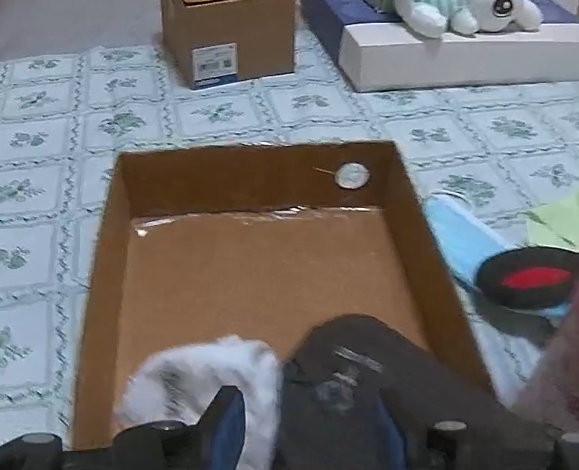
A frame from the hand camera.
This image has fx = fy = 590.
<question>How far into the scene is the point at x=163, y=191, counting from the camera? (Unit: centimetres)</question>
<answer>44.9 centimetres</answer>
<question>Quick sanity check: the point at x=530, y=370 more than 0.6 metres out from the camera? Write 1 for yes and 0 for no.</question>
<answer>0</answer>
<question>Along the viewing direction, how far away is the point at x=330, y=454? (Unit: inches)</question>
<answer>10.5 inches</answer>
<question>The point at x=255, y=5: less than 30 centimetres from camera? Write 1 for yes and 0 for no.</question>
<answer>0</answer>
